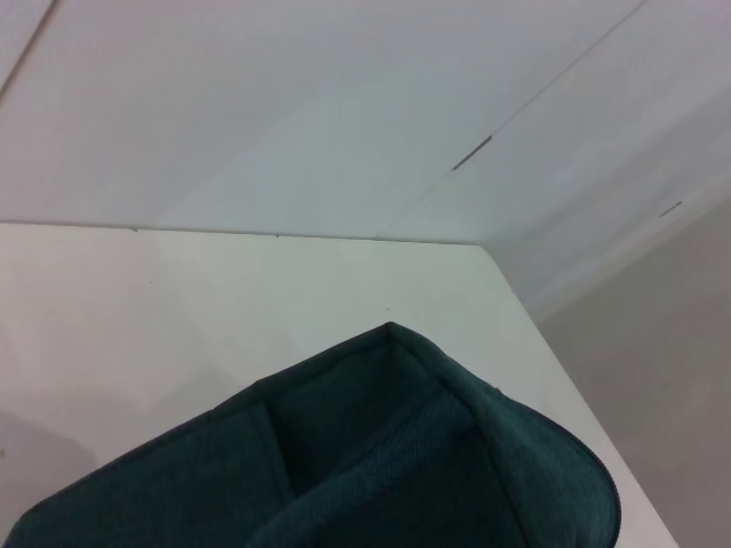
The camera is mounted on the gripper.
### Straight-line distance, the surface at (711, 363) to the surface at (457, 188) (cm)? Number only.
107.8

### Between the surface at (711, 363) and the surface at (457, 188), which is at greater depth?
surface at (711, 363)

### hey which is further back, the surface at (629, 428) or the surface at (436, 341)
surface at (629, 428)

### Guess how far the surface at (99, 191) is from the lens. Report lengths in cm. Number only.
38.8

